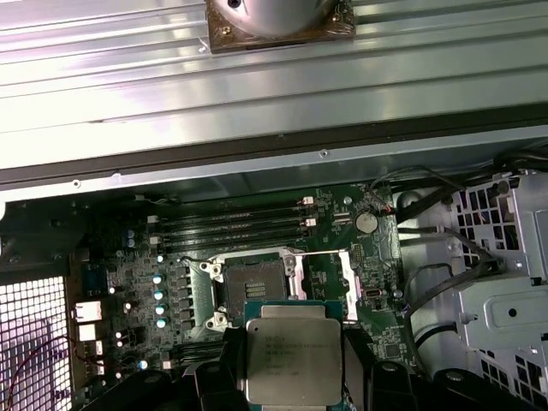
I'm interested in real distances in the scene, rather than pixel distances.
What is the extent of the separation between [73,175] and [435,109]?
34.6 cm

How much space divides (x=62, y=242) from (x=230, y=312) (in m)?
0.155

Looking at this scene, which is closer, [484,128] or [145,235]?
[484,128]

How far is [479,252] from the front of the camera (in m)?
0.293

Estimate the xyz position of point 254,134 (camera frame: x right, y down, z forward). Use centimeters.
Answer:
(-2.1, -8.2, 36.8)

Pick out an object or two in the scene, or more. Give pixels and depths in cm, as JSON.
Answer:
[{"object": "cpu", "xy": [293, 358], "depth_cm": 15.0}]

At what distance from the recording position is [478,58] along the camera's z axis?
1.206 feet

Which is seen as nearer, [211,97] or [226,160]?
[226,160]

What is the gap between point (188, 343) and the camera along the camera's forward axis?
0.321 m

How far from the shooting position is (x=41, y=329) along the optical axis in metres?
0.262

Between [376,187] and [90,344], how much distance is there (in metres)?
0.306

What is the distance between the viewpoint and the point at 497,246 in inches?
10.81

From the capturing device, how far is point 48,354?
0.874 ft

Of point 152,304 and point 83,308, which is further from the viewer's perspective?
point 152,304

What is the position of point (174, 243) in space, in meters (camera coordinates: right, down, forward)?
(-0.097, 0.032, 0.329)

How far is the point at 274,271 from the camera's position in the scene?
32.3 cm

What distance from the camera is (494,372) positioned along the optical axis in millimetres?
300

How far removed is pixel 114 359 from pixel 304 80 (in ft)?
1.119
